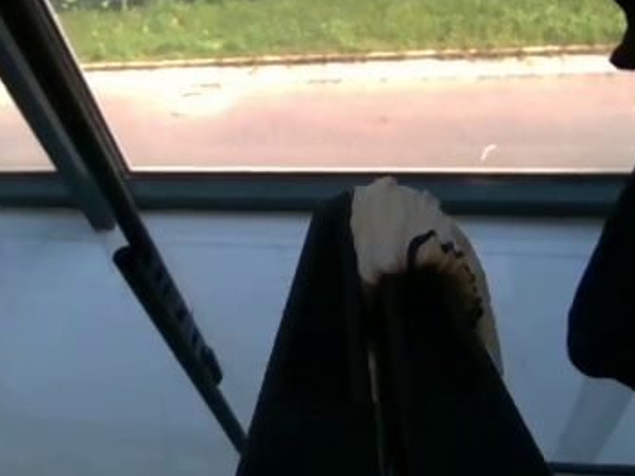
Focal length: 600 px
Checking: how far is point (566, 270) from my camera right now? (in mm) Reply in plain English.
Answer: The camera depth at point (566, 270) is 1059 mm.
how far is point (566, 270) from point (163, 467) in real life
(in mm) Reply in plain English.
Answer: Straight-line distance, point (163, 467) to point (566, 270): 753 mm.
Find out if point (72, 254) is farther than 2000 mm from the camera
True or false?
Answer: False
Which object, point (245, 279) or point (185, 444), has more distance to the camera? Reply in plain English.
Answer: Between point (245, 279) and point (185, 444), the object deeper in the scene is point (245, 279).
